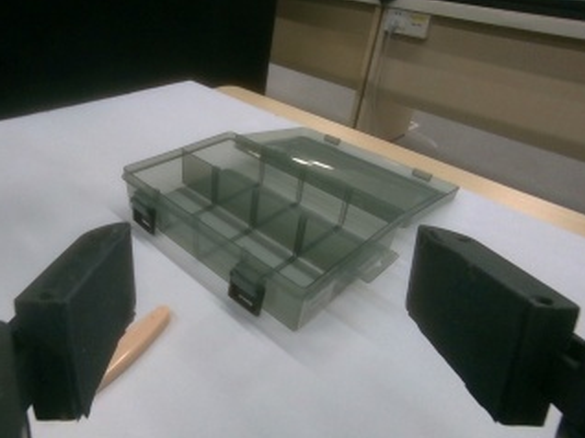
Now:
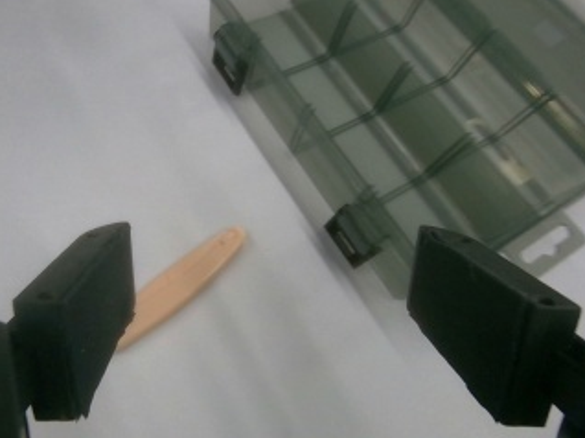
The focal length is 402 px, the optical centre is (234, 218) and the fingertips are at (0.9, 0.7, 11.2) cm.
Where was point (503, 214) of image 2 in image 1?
[342, 256]
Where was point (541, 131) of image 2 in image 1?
[358, 214]
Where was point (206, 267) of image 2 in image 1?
[142, 335]
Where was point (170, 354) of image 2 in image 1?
[121, 403]
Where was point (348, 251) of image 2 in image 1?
[248, 305]
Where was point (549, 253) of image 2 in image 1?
[378, 265]
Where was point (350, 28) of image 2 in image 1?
[221, 185]
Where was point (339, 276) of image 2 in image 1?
[248, 326]
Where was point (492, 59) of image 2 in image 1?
[313, 184]
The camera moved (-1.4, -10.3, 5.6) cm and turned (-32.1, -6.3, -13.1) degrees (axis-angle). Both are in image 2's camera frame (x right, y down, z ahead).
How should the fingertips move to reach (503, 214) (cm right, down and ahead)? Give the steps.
Same point in image 1: (342, 256)
Lens distortion: small
Corrected for the turn = (342, 256) rotated by (32.1, 6.3, 13.1) degrees = (420, 49)
Parallax in y = 49 − 214 = -165 px
Pixels from centre = 49 − 218 = -169 px
Depth = (focal length × move down − pixels from centre × move ahead) / parallax = (402 × (-10.3) − (-169) × 5.6) / (-165) = (-4140.6 − (-946.4)) / (-165) = -3194.2 / (-165) = 19.4 cm
Right of the camera = (x − centre x) × depth / focal length = (503 − 234) × 19.4 / 402 = 13.0 cm
Down from the camera = (y − centre y) × depth / focal length = (214 − 218) × 19.4 / 402 = -0.2 cm
From the fingertips = (right, down, depth) − fingertips = (13.0, -0.2, 19.4) − (0.9, 0.7, 11.2) = (12.1, -0.9, 8.2) cm
Between the fingers? no
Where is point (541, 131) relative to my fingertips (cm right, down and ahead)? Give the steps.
Same point in image 1: (358, 214)
Lens distortion: small
Corrected for the turn = (358, 214) rotated by (32.1, 6.3, 13.1) degrees = (461, 0)
Parallax in y = 0 − 131 = -131 px
Pixels from centre = 0 − 218 = -218 px
Depth = (focal length × move down − pixels from centre × move ahead) / parallax = (402 × (-10.3) − (-218) × 5.6) / (-131) = (-4140.6 − (-1220.8)) / (-131) = -2919.8 / (-131) = 22.3 cm
Right of the camera ≈ 17.3 cm
Down from the camera ≈ -4.9 cm
From the fingertips = (right, down, depth) − fingertips = (17.3, -4.9, 22.3) − (0.9, 0.7, 11.2) = (16.4, -5.6, 11.1) cm
Between the fingers? no
